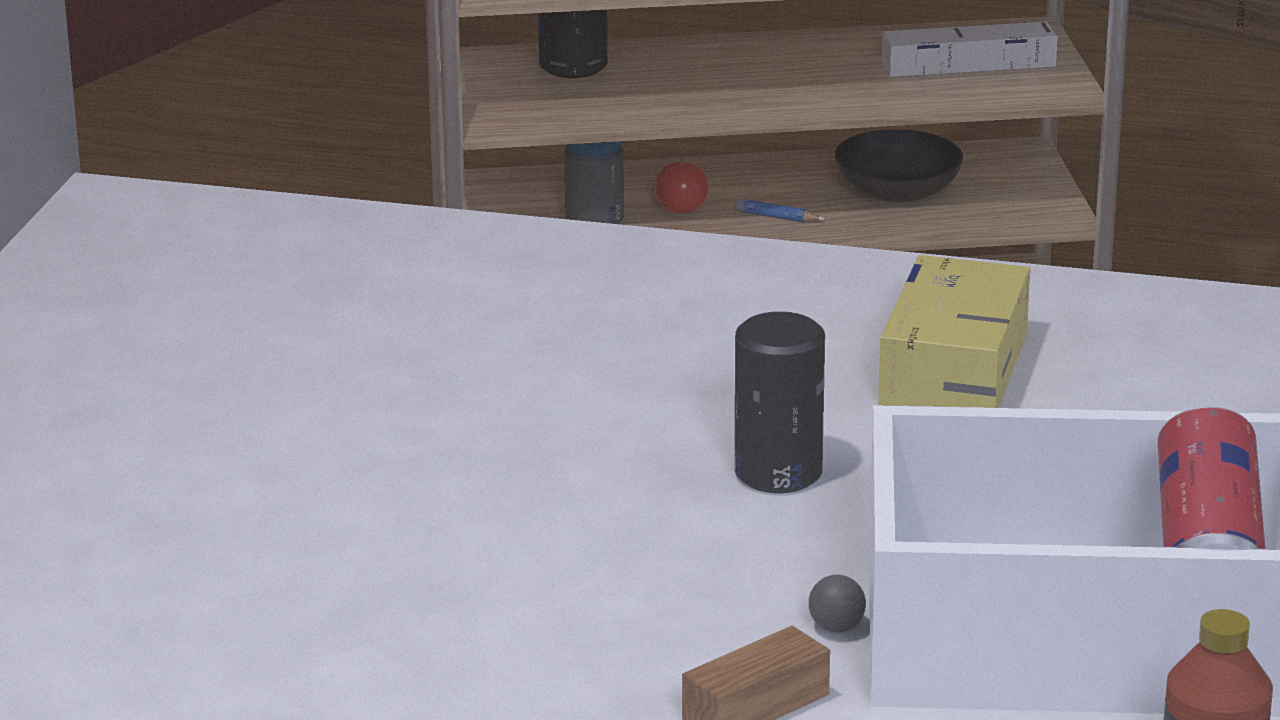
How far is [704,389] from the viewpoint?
102.92 inches

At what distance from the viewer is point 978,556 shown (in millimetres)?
2156

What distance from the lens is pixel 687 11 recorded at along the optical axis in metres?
5.02

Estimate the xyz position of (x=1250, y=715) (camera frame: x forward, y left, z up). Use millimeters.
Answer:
(2025, -372, -216)

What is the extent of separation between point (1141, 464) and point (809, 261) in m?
0.55

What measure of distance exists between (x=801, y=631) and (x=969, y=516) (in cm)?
19.5

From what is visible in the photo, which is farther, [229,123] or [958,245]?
[229,123]

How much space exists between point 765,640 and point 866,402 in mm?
417

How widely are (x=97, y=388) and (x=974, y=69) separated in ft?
4.34

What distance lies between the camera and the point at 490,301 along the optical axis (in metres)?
2.75

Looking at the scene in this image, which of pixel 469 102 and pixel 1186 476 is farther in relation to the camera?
pixel 469 102

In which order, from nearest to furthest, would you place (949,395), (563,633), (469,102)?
1. (563,633)
2. (949,395)
3. (469,102)

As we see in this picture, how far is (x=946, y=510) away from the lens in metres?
2.36

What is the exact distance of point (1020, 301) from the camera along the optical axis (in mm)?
2631

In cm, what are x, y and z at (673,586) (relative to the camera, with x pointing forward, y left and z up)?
(235.1, -2.4, -16.0)

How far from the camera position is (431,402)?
102.29 inches

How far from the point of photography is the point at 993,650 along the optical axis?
2.19 m
